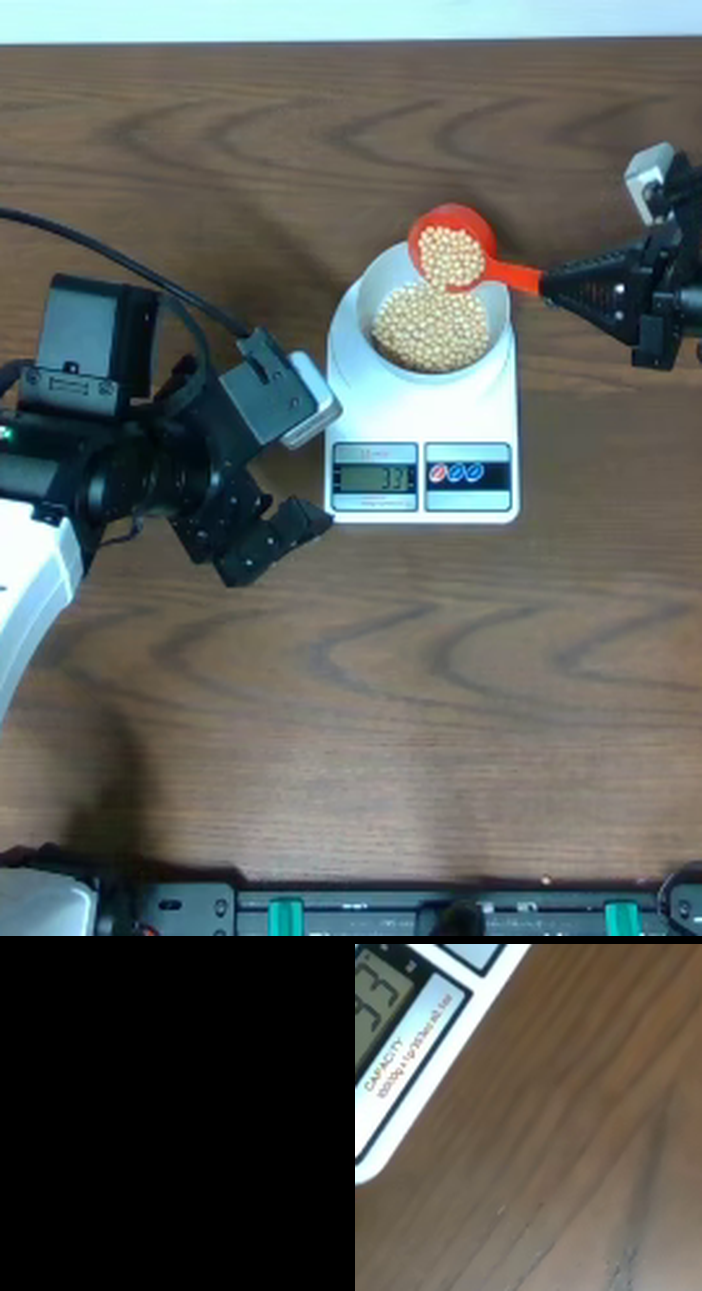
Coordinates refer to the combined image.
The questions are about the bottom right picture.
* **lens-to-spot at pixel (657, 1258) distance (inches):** 10.5
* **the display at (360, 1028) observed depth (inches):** 9.1
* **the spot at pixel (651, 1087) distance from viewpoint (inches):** 10.7
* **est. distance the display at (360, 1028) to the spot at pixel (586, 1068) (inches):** 3.1
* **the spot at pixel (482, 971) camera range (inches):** 9.7
